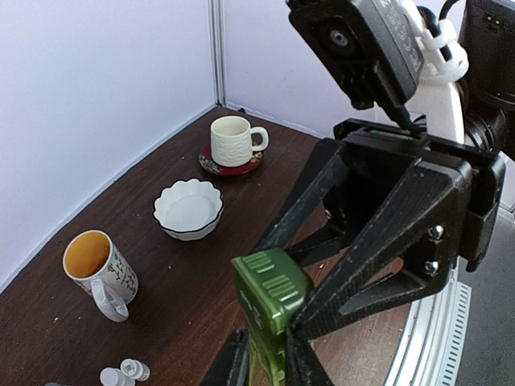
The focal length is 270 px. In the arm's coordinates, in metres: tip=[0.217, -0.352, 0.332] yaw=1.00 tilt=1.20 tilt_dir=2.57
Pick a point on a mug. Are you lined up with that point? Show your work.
Mug: pixel (93, 263)
Where the gripper would land if lowered vertically: (267, 341)
Offset right in the picture: about -0.282 m
Offset up in the picture: about 0.162 m
Picture right, in the arm's axes = (cos(yaw), sin(yaw)) = (cos(1.00), sin(1.00)) = (0.540, 0.841)
Picture up, in the arm's axes = (-sin(yaw), cos(yaw)) = (-0.841, 0.540)
Move = offset right * picture right + offset up * picture up = -0.282 * (0.540, 0.841) + 0.162 * (-0.841, 0.540) = (-0.289, -0.150) m
Target = tip + move = (0.217, -0.352) + (-0.289, -0.150) = (-0.072, -0.502) m
Distance to move = sqrt((-0.289)^2 + (-0.150)^2) = 0.326 m
Lined up (within 0.02 m)? 0.326 >= 0.02, so no
